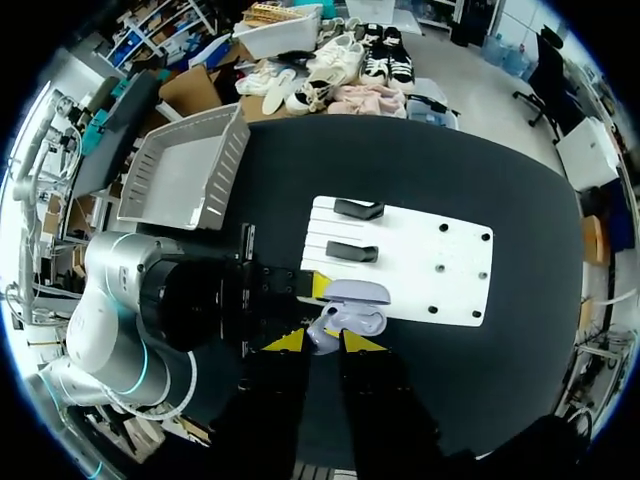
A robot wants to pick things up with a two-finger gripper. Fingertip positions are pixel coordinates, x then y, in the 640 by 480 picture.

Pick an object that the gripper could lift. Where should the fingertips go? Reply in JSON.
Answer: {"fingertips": [[349, 268], [354, 239]]}

